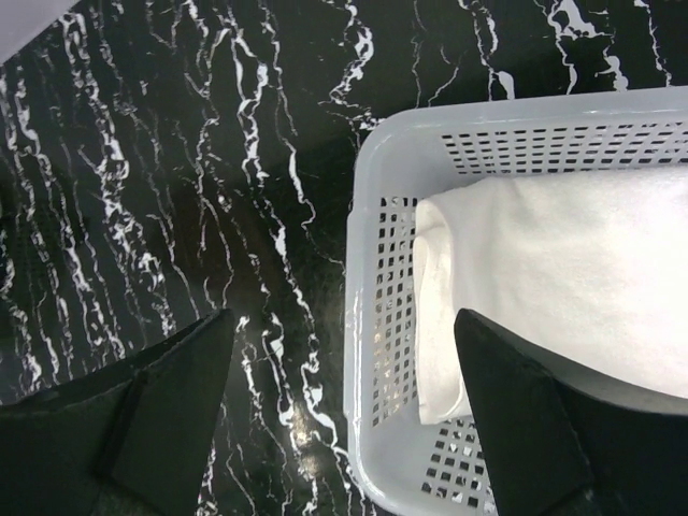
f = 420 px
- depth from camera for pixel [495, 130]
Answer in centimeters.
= 24.0
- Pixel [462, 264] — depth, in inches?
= 12.0
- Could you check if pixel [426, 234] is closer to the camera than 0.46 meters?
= Yes
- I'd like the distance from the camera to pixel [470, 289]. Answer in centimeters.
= 30.8
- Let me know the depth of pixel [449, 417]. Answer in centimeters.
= 32.2
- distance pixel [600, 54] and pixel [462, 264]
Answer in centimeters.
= 17.6
